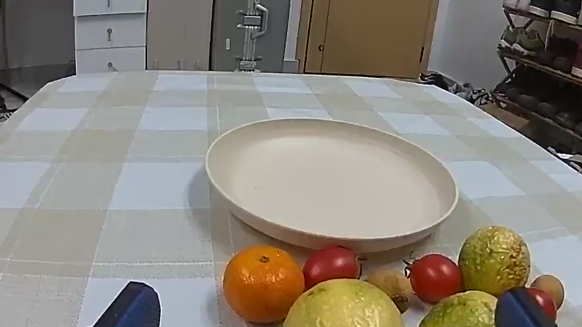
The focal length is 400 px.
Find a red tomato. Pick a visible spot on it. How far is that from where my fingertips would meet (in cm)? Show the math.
Where the fingertips would meet: at (325, 274), depth ≈ 13.1 cm
Red tomato: at (436, 280), depth ≈ 20.9 cm
Ahead = object depth - fingertip depth = 20.9 - 13.1 = 7.8 cm
Right of the fingertips ≈ 6.1 cm
Down from the fingertips ≈ 2.6 cm
Distance = sqrt(ahead^2 + right^2 + down^2) = sqrt(7.8^2 + 6.1^2 + 2.6^2) = 10.2 cm
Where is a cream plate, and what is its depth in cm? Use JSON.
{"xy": [309, 182], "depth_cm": 32.7}
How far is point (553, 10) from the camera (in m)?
1.687
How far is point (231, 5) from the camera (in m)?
1.917
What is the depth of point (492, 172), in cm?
42.0
